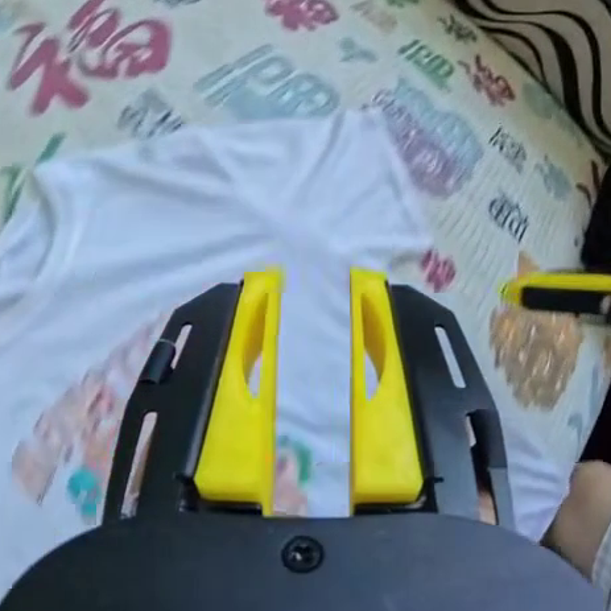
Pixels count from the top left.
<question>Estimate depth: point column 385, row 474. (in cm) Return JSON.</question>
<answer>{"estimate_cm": 6.6}</answer>
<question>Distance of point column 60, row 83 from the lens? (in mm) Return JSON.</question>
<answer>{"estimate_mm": 320}</answer>
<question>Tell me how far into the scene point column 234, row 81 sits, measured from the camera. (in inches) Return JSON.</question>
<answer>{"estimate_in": 14.8}</answer>
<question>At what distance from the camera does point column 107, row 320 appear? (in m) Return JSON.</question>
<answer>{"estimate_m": 0.300}</answer>
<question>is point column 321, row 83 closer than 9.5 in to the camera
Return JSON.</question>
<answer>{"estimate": false}</answer>
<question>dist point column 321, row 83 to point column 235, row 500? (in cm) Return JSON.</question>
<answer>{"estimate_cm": 46.7}</answer>
